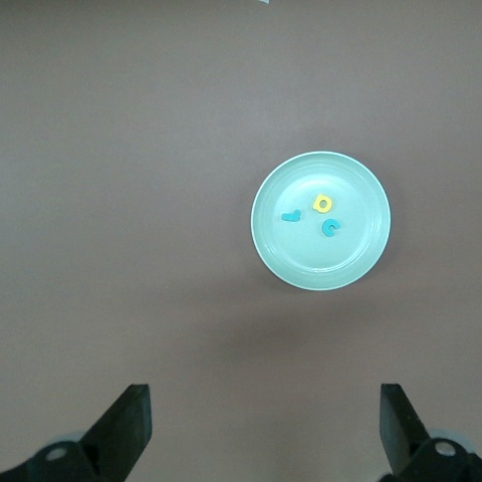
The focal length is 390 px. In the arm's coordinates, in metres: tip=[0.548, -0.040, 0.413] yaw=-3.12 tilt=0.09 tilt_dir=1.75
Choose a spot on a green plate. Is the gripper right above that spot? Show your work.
Green plate: at (320, 218)
Going straight down, the gripper lands at: (280, 239)
Gap right in the image ≈ 0.060 m
Gap up in the image ≈ 0.028 m
Image right, in the arm's axes = (cos(yaw), sin(yaw)) = (cos(-3.12), sin(-3.12)) = (-1.000, -0.022)
Image up, in the arm's axes = (-sin(yaw), cos(yaw)) = (0.022, -1.000)
Move = gap right × image right + gap up × image up = 0.060 × (-1.000, -0.022) + 0.028 × (0.022, -1.000) = (-0.059, -0.029) m
New position = tip + move = (0.548, -0.040) + (-0.059, -0.029) = (0.489, -0.069) m
Length of the move = √((-0.059)² + (-0.029)²) = 0.066 m
Lined up (within 0.02 m)? 0.066 ≥ 0.02, so no
